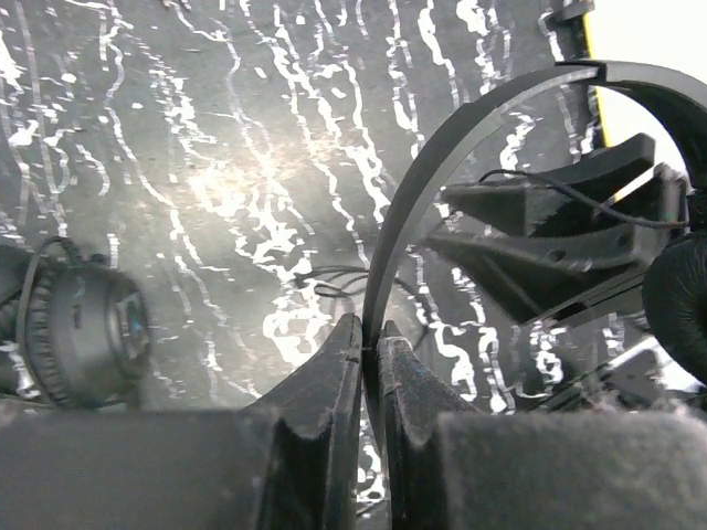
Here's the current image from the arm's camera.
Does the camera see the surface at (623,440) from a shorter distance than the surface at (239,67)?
yes

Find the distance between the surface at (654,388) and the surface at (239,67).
Roughly 55.3 centimeters.

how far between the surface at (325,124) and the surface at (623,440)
42.4 centimeters

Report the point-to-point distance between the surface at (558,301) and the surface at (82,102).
That's roughly 36.8 centimeters.

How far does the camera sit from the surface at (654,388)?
Roughly 52.9 centimeters from the viewpoint.

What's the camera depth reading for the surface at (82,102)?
Estimated at 37.1 centimeters.

